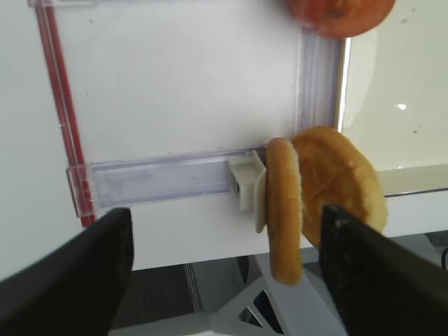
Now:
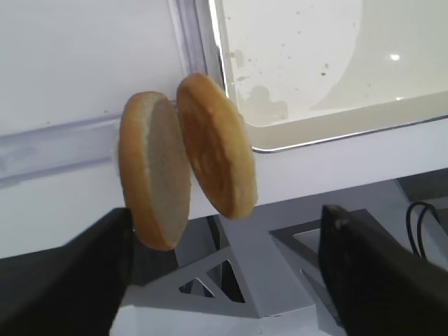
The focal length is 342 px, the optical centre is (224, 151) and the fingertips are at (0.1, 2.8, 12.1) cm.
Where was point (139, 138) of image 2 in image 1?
[296, 185]
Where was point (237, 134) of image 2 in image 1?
[377, 189]
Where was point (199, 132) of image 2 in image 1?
[323, 179]
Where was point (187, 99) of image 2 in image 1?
[313, 148]
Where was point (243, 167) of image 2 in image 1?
[379, 217]
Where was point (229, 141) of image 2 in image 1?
[369, 194]
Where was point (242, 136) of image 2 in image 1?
[380, 191]
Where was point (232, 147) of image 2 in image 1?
[371, 199]
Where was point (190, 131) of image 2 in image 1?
[308, 176]
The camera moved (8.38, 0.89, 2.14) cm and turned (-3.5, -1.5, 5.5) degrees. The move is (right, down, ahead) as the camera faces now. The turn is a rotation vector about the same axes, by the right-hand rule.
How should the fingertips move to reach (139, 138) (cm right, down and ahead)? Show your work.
Same point in image 1: (296, 185)
Lens distortion: small
Without the rotation = (296, 185) rotated by (3.5, 1.5, -5.5) degrees = (307, 157)
Disparity in x = 307 - 139 = 168 px
Pixels from centre = 307 - 224 = 83 px
Depth = (focal length * move right - pixels from centre * move ahead) / disparity = (342 * 8.38 - 83 * 2.14) / 168 = (2865.96 - 177.62) / 168 = 2688.34 / 168 = 16.0 cm
Right of the camera = (x - centre x) * depth / focal length = (139 - 224) * 16.0 / 342 = -4.0 cm
Down from the camera = (y - centre y) * depth / focal length = (138 - 151) * 16.0 / 342 = -0.6 cm
Offset = (right, down, depth) - fingertips = (-4.0, -0.6, 16.0) - (0.1, 2.8, 12.1) = (-4.1, -3.4, 3.9) cm
Is that point where the fingertips would close? no
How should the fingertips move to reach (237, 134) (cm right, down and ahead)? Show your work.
Same point in image 1: (377, 189)
Lens distortion: small
Without the rotation = (377, 189) rotated by (3.5, 1.5, -5.5) degrees = (389, 153)
Disparity in x = 389 - 237 = 152 px
Pixels from centre = 389 - 224 = 165 px
Depth = (focal length * move right - pixels from centre * move ahead) / disparity = (342 * 8.38 - 165 * 2.14) / 152 = (2865.96 - 353.1) / 152 = 2512.86 / 152 = 16.5 cm
Right of the camera = (x - centre x) * depth / focal length = (237 - 224) * 16.5 / 342 = 0.6 cm
Down from the camera = (y - centre y) * depth / focal length = (134 - 151) * 16.5 / 342 = -0.8 cm
Offset = (right, down, depth) - fingertips = (0.6, -0.8, 16.5) - (0.1, 2.8, 12.1) = (0.5, -3.6, 4.4) cm
Is that point where the fingertips would close? no
